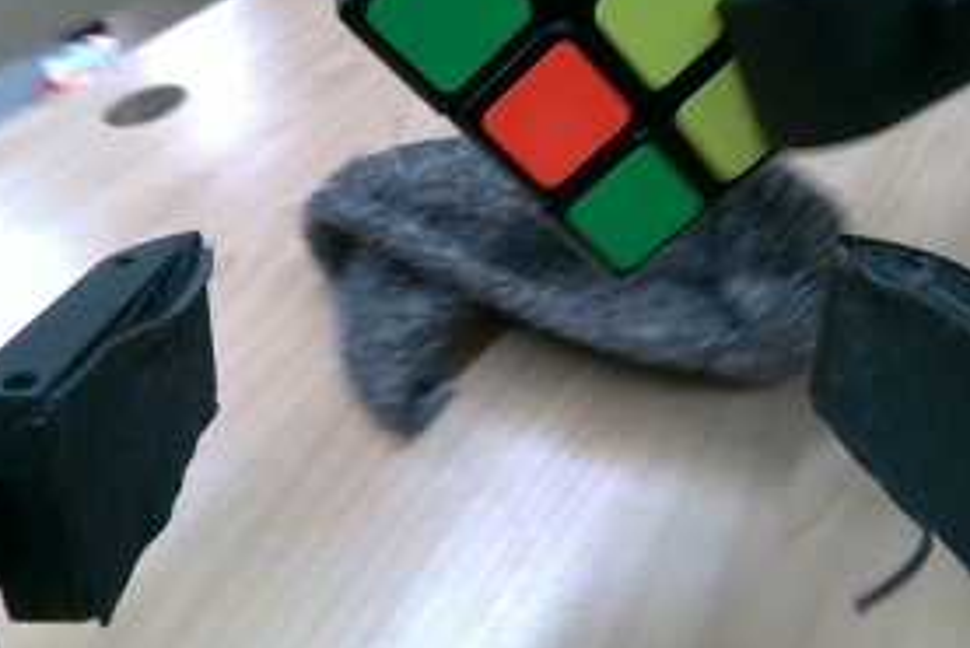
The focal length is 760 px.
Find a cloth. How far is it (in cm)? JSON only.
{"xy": [537, 278], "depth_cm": 22.7}
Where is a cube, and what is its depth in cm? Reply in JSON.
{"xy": [551, 15], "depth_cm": 12.5}
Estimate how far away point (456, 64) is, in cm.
12.9
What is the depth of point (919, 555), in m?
0.176
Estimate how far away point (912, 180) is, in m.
0.279
